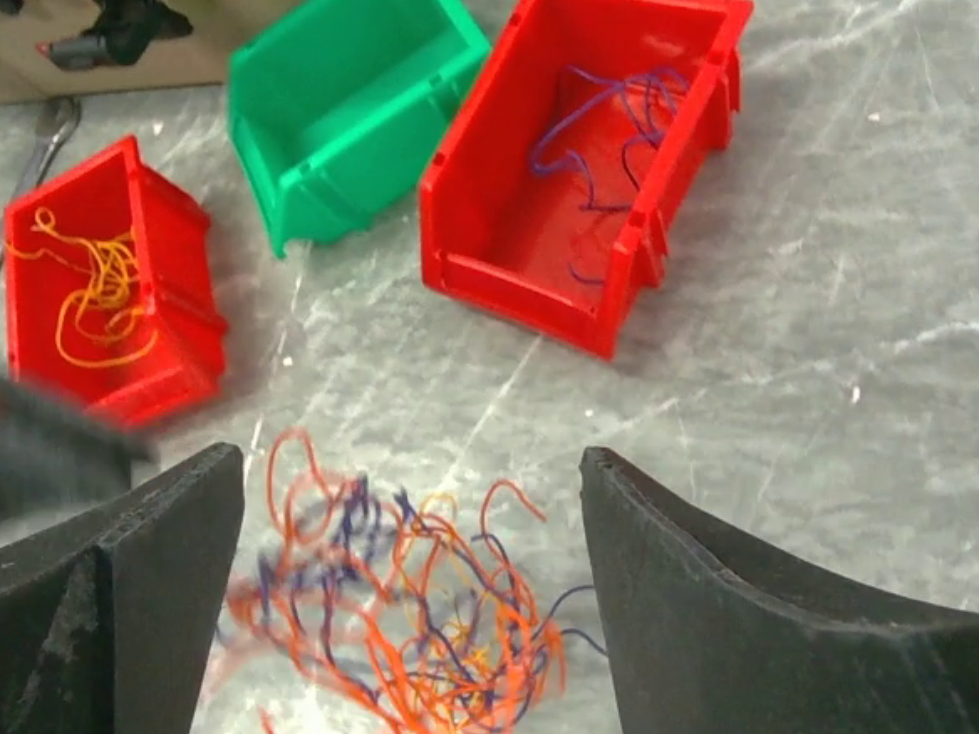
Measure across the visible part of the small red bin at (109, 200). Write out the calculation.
Physical size ≈ 13.2 cm
Edges: (7, 287), (209, 277)
Size in the image = sqrt((209 - 7)^2 + (287 - 277)^2) = 202 px
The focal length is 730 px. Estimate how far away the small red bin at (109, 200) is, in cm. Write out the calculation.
Depth = focal length * physical size / size in the image = 730 * 13.2 / 202 = 47.7 cm
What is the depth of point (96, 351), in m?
0.531
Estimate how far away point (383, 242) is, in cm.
48.1
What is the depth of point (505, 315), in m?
0.401
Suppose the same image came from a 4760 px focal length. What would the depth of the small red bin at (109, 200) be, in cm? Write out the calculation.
Depth = focal length * physical size / size in the image = 4760 * 13.2 / 202 = 311.0 cm
